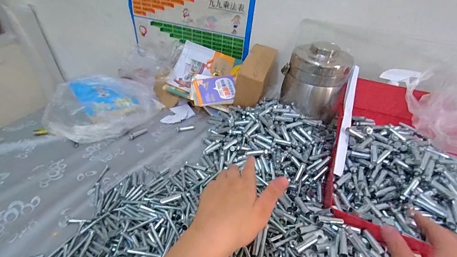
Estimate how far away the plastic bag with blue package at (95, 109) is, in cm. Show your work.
Endpoints: (42, 123), (162, 104)
True span ≈ 35.7 cm
Span in pixels = sqrt((162 - 42)^2 + (123 - 104)^2) = 121 px
Focal length ≈ 230 px
Distance = focal length * true span / span in pixels = 230 * 35.7 / 121 = 67.9 cm
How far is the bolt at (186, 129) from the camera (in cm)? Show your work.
Endpoints: (175, 130), (194, 127)
True span ≈ 5.3 cm
Span in pixels = sqrt((194 - 175)^2 + (130 - 127)^2) = 19 px
Distance = focal length * true span / span in pixels = 230 * 5.3 / 19 = 64.2 cm
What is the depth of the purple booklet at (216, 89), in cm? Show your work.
Endpoints: (192, 93), (235, 89)
True span ≈ 13.0 cm
Span in pixels = sqrt((235 - 192)^2 + (93 - 89)^2) = 43 px
Distance = focal length * true span / span in pixels = 230 * 13.0 / 43 = 69.5 cm
